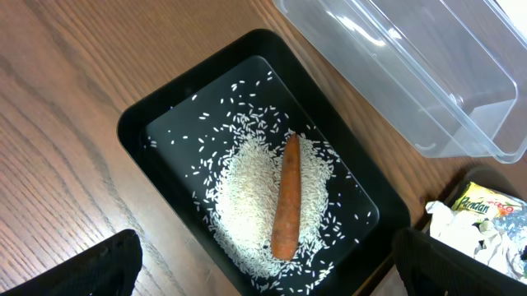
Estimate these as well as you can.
How far forward until the jaws are level with the black tray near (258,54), in centimeters? Answer: 24.9 centimetres
How far ahead of the fingertips is the carrot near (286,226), measured along the gripper's pointing direction, in centimeters? Answer: 13.2 centimetres
Is the carrot left or right of the gripper, and by how much, in centimeters? Answer: right: 2.1 centimetres
What's the horizontal offset of the black tray from the tool tip in this view, in centimeters? Answer: left: 0.7 centimetres
